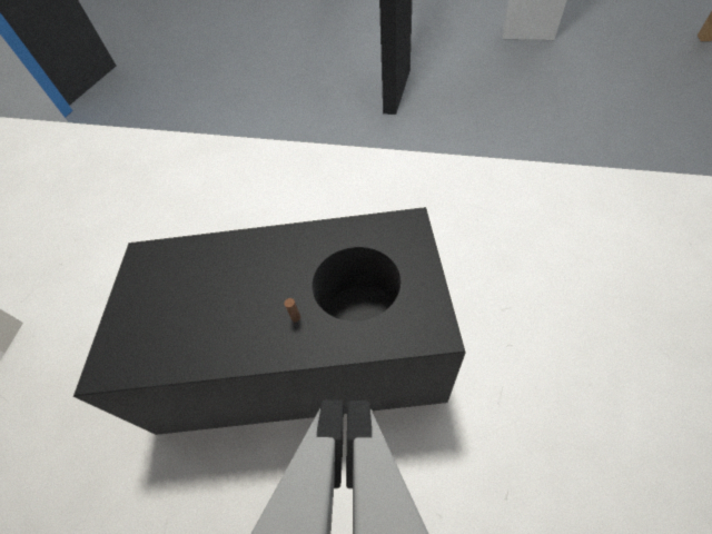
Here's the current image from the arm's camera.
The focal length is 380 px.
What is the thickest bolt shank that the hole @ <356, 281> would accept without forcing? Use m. 0.04 m
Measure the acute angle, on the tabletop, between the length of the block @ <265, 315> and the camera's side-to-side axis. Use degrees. 5°
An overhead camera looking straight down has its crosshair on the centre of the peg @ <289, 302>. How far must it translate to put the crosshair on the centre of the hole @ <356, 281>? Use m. 0.03 m
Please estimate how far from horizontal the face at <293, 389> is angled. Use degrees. 90°
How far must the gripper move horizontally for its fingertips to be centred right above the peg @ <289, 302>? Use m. 0.06 m
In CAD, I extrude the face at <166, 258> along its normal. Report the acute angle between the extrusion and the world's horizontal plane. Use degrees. 90°
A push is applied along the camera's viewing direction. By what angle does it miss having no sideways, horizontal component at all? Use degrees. 37°
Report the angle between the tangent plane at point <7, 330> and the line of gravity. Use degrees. 0°
